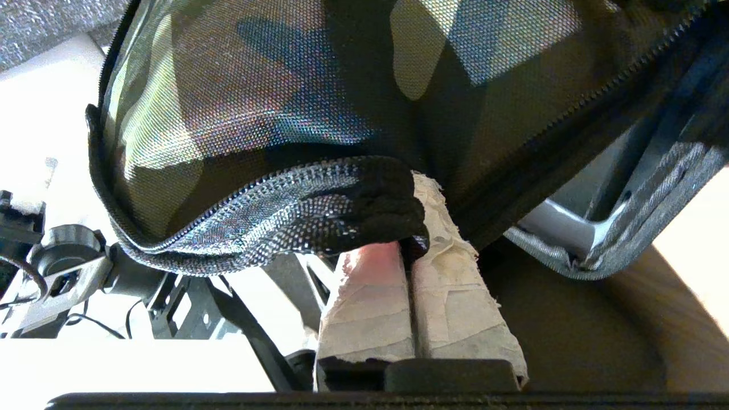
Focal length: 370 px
| farther target (the surface at (630, 250), the surface at (698, 219)) | surface at (698, 219) |
| distance camera to the surface at (603, 353) (centimetres) | 39 |
| sensor-to-surface at (87, 85) distance (centimetres) | 54 |
| closer: the surface at (709, 307) or the surface at (695, 370) | surface at (709, 307) |
| camera range to the surface at (576, 364) (centimetres) | 39 |
| d(the surface at (698, 219), the surface at (603, 353)) (centimetres) | 18 |
